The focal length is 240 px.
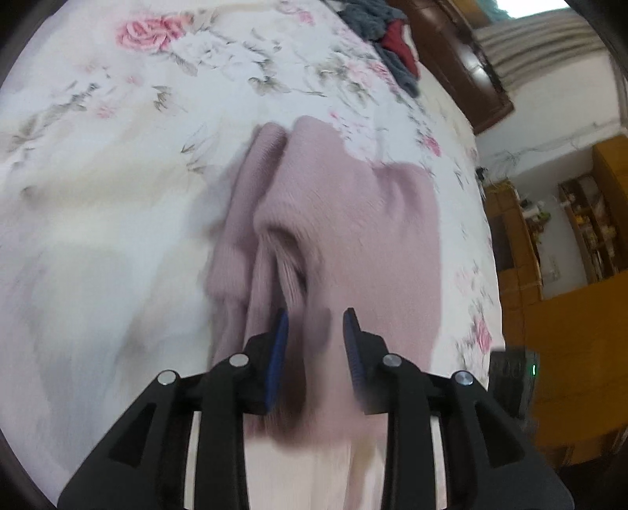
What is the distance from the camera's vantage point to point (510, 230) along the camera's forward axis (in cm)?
155.1

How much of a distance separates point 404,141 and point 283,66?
1.034ft

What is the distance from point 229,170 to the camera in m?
0.162

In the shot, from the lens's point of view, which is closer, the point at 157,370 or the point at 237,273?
the point at 157,370

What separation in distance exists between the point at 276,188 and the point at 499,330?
3.005ft

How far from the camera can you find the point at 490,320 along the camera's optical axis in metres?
0.564

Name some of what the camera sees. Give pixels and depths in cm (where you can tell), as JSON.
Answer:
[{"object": "pink knit garment", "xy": [345, 228]}, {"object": "floral bedspread", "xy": [118, 177], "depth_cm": 10.2}]

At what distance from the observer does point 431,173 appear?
0.514 m

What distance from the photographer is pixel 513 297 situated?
4.365 ft

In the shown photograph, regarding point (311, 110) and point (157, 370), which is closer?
point (157, 370)

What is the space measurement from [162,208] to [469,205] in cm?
84.2

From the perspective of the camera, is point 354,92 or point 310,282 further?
point 354,92

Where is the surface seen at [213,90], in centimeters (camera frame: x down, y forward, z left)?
(-15.8, 17.1, 9.6)

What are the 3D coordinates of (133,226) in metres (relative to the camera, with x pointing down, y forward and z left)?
(-0.018, 0.109, 0.104)

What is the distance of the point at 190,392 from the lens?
0.210ft

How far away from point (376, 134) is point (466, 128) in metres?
1.264

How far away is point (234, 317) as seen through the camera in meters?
0.136

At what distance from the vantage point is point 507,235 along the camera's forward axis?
156.5 centimetres
